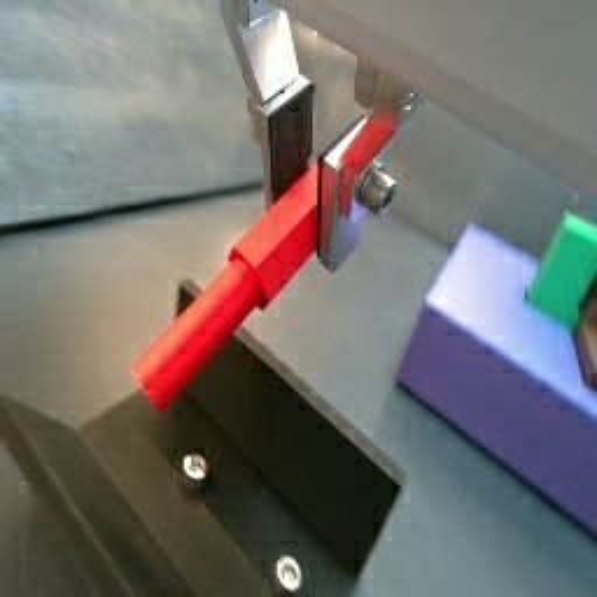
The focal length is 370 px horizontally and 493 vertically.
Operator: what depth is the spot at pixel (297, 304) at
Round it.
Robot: 30 cm
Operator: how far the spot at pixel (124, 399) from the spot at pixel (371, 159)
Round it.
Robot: 14 cm
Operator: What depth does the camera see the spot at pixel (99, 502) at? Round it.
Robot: 12 cm
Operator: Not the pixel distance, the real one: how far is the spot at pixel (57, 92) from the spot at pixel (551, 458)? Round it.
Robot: 40 cm
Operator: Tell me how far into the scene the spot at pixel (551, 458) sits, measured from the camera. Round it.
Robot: 22 cm
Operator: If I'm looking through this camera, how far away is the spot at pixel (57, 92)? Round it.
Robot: 28 cm
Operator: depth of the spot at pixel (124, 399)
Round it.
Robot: 17 cm
